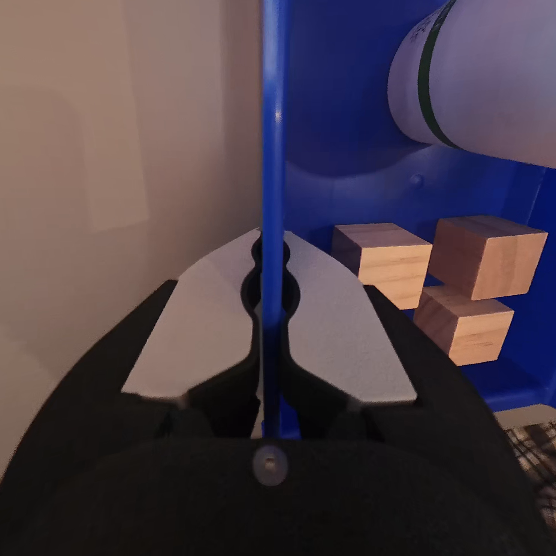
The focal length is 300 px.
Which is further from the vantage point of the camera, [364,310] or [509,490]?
[364,310]

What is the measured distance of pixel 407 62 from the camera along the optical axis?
0.128 metres

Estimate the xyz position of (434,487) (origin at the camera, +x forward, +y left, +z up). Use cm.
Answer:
(5.0, -2.4, -3.2)

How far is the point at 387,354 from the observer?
7.5cm

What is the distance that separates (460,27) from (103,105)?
0.479ft

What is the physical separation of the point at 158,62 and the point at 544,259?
9.98 inches

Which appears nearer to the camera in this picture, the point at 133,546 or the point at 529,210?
the point at 133,546

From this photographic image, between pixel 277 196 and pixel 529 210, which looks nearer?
pixel 277 196

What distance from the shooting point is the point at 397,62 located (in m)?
0.138

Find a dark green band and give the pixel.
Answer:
[425,73]

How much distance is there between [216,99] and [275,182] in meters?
0.096

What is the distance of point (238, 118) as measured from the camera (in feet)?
0.481

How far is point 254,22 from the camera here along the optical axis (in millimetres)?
130

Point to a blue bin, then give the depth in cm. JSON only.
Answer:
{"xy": [274, 92], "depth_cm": 6.5}

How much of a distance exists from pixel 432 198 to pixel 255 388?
16.3 cm

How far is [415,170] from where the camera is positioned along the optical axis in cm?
17.2

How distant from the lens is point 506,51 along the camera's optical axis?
0.263ft

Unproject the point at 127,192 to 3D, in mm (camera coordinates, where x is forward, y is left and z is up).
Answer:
(151, 77, 45)

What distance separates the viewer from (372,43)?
0.139 m
